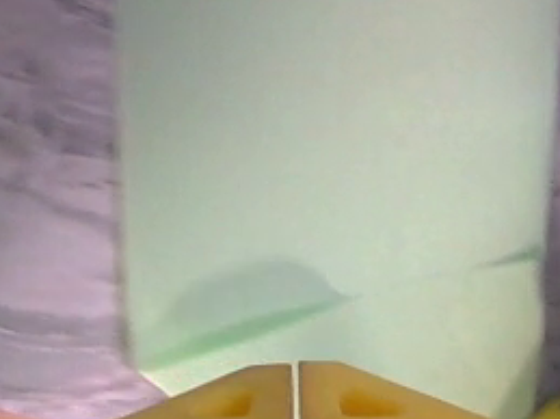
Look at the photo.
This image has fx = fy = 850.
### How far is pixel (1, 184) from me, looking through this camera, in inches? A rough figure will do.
4 in

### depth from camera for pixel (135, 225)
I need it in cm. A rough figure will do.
12 cm

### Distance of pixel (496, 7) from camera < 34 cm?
yes

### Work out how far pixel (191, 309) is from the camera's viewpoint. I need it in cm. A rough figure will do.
13 cm

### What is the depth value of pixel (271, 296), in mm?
144 mm

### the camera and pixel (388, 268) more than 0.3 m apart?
no

